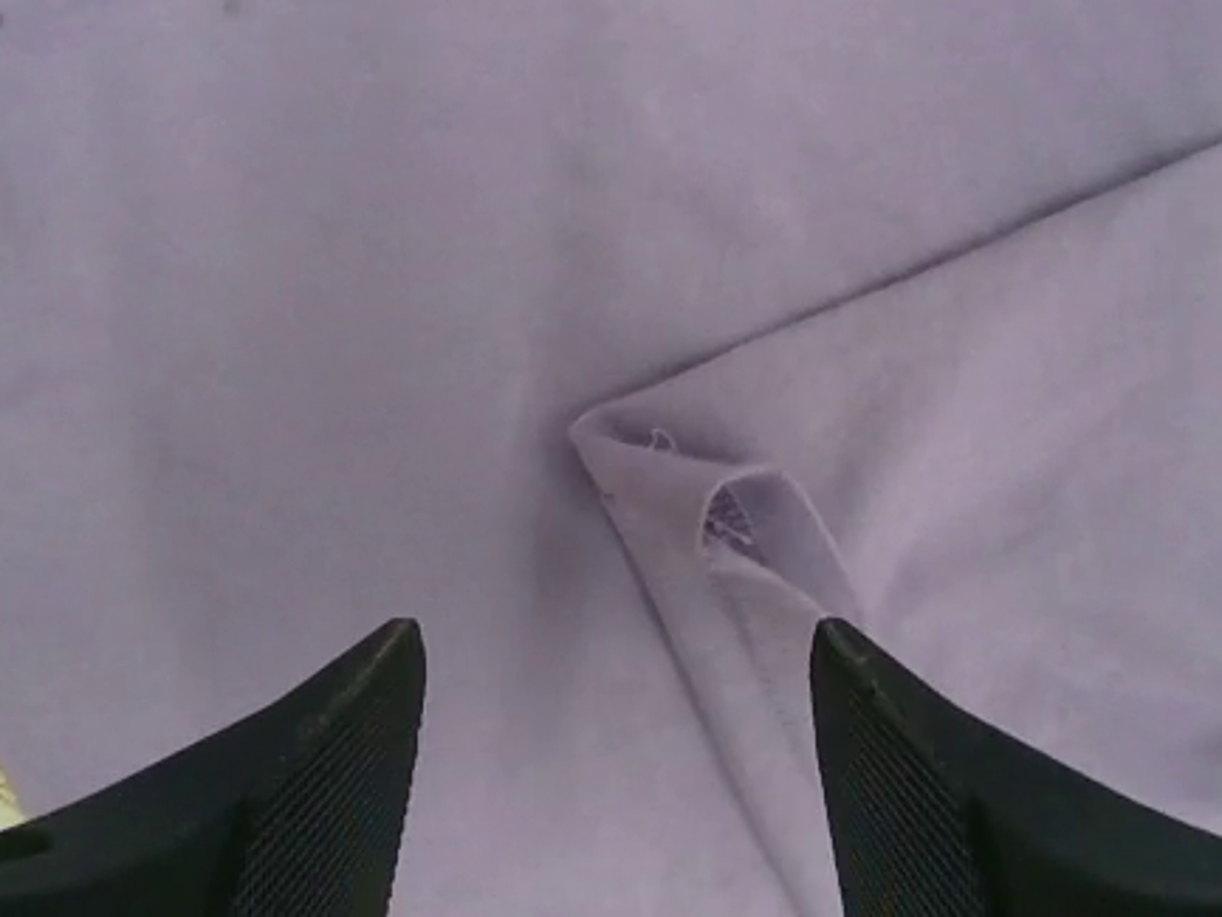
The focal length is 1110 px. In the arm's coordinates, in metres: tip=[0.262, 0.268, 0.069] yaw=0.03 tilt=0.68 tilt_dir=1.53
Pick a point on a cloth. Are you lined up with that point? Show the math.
Cloth: at (213, 179)
Spot straight below the gripper: (601, 546)
Gap right in the image ≈ -0.067 m
Gap up in the image ≈ 0.065 m
Image right, in the arm's axes = (cos(yaw), sin(yaw)) = (cos(0.03), sin(0.03)) = (1.000, 0.030)
Image up, in the arm's axes = (-sin(yaw), cos(yaw)) = (-0.030, 1.000)
Move = gap right · image right + gap up · image up = -0.067 · (1.000, 0.030) + 0.065 · (-0.030, 1.000) = (-0.069, 0.063) m
Goal = tip + move = (0.262, 0.268) + (-0.069, 0.063) = (0.193, 0.331) m
Distance to move = √((-0.069)² + 0.063²) = 0.093 m
Lined up (within 0.02 m)? 0.093 ≥ 0.02, so no
